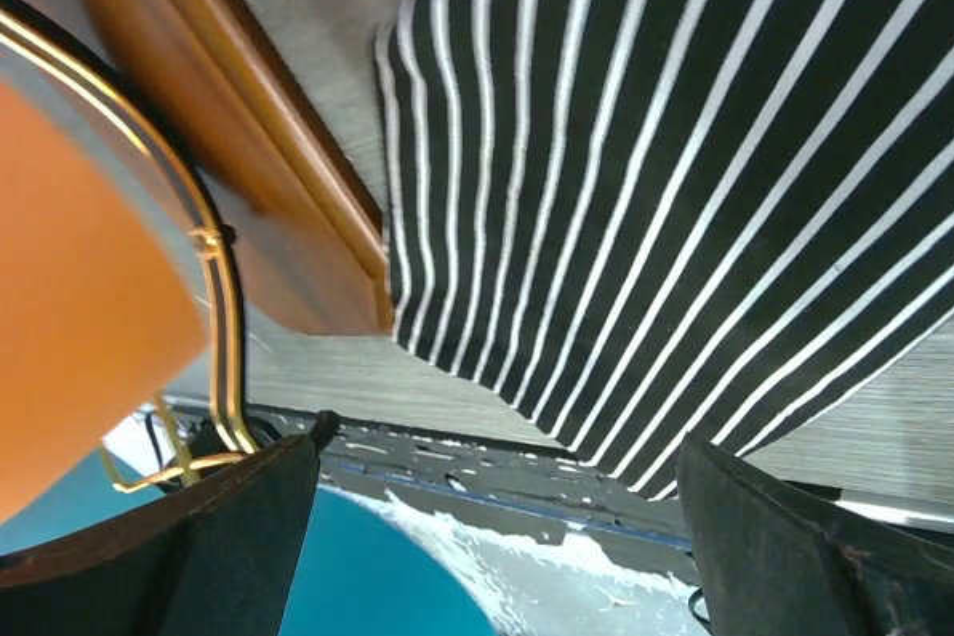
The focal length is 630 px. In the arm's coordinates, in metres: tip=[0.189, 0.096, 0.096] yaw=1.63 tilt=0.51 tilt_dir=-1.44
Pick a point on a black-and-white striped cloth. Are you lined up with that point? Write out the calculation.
Black-and-white striped cloth: at (721, 172)
Where the gripper would land: (594, 293)
Offset right in the image ~ 0.024 m
Offset up in the image ~ 0.052 m
Image right, in the arm's axes = (cos(yaw), sin(yaw)) = (cos(1.63), sin(1.63)) = (-0.059, 0.998)
Image up, in the arm's axes = (-sin(yaw), cos(yaw)) = (-0.998, -0.059)
Move = offset right * image right + offset up * image up = 0.024 * (-0.059, 0.998) + 0.052 * (-0.998, -0.059) = (-0.053, 0.021) m
Target = tip + move = (0.189, 0.096) + (-0.053, 0.021) = (0.136, 0.117) m
Length of the move = sqrt((-0.053)**2 + 0.021**2) = 0.057 m
Lined up (within 0.02 m)? 0.057 >= 0.02, so no
